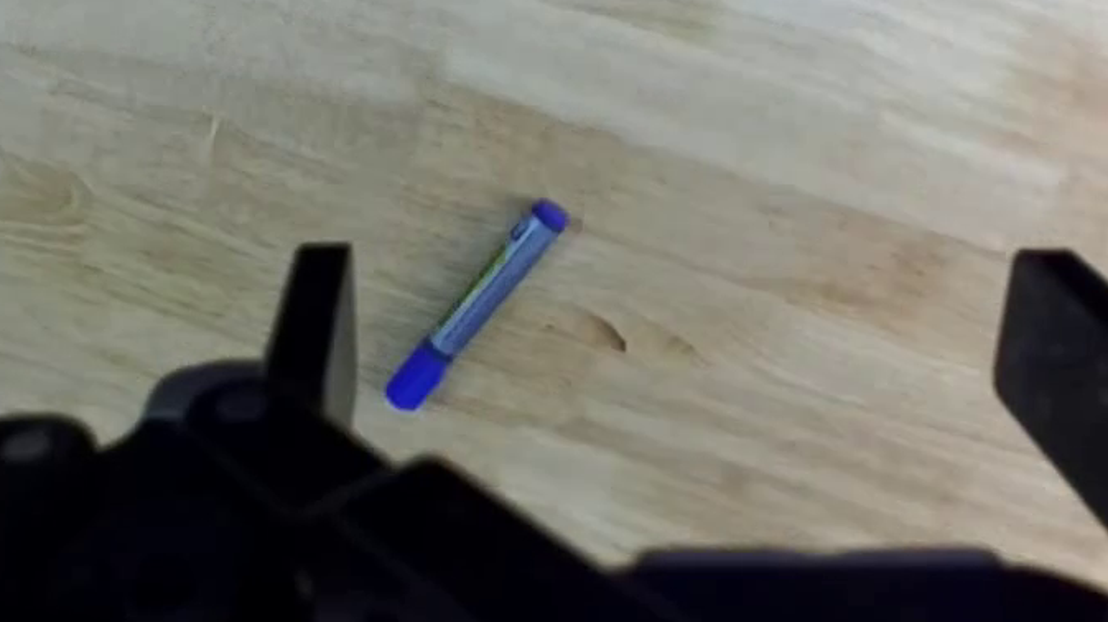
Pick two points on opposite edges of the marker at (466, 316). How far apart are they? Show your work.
Physical size ≈ 12.9 cm
Edge pixels: (394, 406), (557, 206)
Size in the image = √((557 − 394)² + (406 − 206)²) = 258 px
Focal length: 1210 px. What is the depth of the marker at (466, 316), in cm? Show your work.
Distance = focal length × physical size / size in the image = 1210 × 12.9 / 258 = 60.5 cm
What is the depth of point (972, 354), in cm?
55.9
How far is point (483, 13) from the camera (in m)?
0.56
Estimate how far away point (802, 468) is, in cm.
58.2
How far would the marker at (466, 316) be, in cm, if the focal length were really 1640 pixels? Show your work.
Distance = focal length × physical size / size in the image = 1640 × 12.9 / 258 = 82.0 cm
